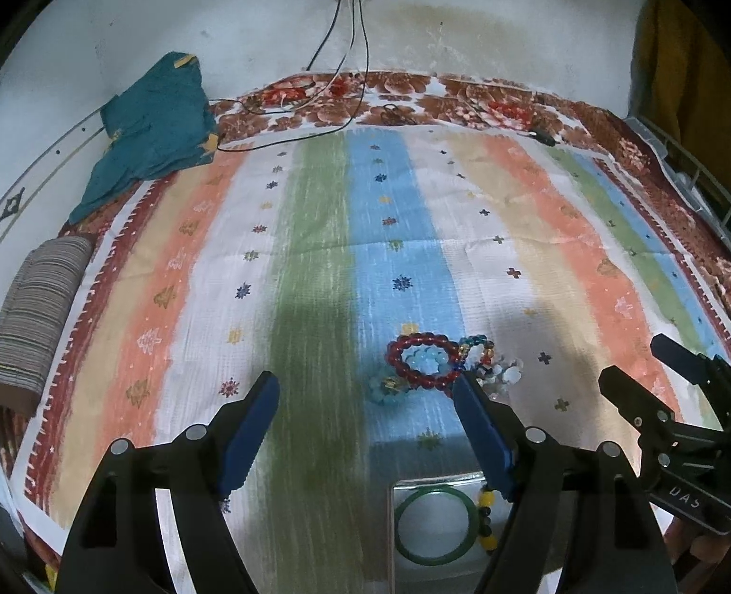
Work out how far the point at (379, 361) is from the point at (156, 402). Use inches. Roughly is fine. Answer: 10in
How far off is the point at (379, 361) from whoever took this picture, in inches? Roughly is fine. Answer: 11in
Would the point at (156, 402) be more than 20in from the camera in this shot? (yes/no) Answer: No
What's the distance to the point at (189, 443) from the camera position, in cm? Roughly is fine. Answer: 7cm
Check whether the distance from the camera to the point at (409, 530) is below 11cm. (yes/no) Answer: No
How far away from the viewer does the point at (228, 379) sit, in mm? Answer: 260mm
